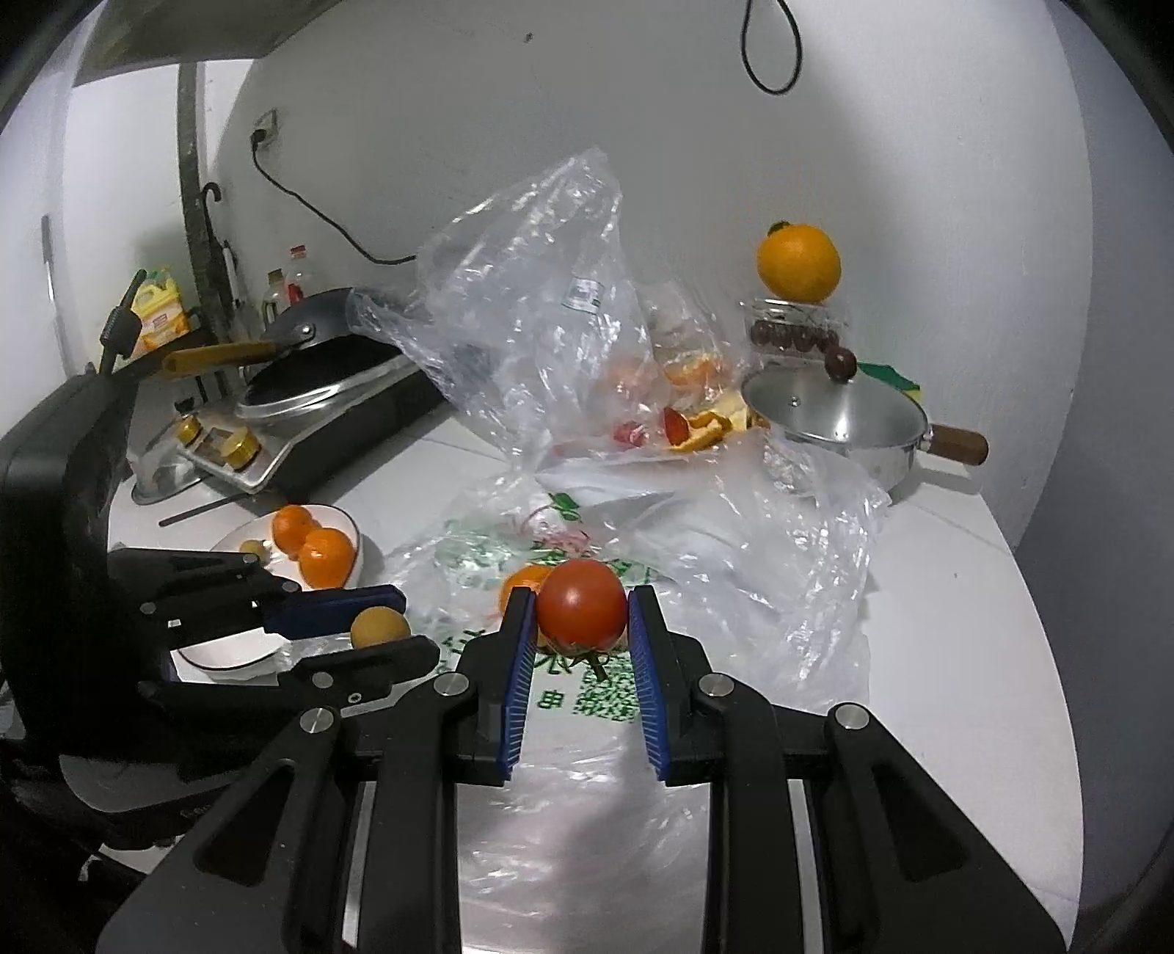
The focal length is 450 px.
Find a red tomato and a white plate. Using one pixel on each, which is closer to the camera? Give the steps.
Red tomato: at (580, 597), depth ≈ 11.1 cm
White plate: at (246, 647), depth ≈ 23.5 cm
Comparison: 11.1 < 23.5
Closer: red tomato
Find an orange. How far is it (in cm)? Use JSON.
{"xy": [797, 256], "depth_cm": 38.8}
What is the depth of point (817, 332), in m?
0.432
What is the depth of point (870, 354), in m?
0.516
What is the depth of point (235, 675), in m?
0.196
